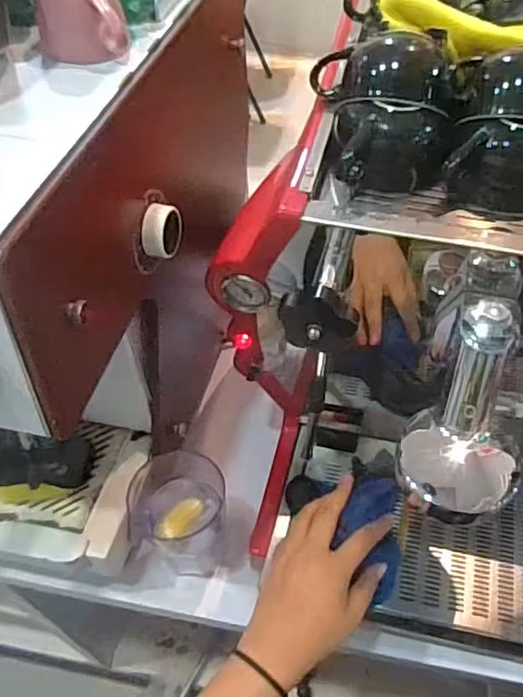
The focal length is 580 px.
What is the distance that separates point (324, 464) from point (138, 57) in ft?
1.324

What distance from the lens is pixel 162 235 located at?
1.561 feet

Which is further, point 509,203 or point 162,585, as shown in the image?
point 162,585

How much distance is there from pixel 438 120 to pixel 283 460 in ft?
1.158

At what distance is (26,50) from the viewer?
46.3cm

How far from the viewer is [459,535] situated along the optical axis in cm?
54.4

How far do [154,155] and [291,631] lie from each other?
43.9 cm

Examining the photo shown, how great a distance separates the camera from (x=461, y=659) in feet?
1.815

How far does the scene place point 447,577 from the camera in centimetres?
52.0

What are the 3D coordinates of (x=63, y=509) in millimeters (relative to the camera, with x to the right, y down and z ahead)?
(-190, 158, 587)

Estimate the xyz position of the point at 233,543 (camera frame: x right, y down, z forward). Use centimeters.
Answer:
(-2.8, 21.9, 65.0)

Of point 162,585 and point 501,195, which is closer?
point 501,195

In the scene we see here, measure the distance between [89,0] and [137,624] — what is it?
4.005 feet

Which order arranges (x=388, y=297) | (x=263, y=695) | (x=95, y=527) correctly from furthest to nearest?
(x=388, y=297), (x=95, y=527), (x=263, y=695)

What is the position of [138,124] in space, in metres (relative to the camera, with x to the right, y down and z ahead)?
(-0.104, -0.194, 0.533)

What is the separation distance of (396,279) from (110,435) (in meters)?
0.360

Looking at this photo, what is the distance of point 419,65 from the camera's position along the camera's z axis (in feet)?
1.483

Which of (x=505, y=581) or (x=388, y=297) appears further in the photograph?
(x=388, y=297)

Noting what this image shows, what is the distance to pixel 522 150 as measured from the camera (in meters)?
0.440

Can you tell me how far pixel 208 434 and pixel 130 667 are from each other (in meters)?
0.850

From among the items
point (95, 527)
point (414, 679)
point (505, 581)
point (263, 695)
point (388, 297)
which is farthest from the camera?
point (414, 679)

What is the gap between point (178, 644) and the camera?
1294 millimetres

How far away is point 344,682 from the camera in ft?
4.053
